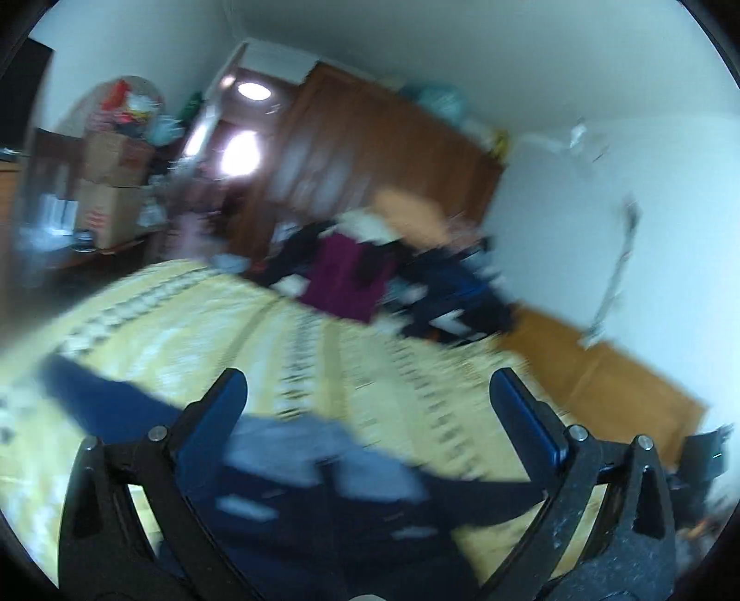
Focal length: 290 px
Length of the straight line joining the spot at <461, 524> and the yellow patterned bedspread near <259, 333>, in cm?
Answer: Approx. 74.6 cm
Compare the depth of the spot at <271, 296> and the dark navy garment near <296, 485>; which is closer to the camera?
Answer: The dark navy garment near <296, 485>
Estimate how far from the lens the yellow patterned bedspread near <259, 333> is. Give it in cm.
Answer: Approx. 82.4 cm
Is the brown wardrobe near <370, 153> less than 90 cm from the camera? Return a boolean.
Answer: False
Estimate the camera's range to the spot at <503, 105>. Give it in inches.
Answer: Approx. 64.6 in
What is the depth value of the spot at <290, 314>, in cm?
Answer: Approx. 109.9 cm
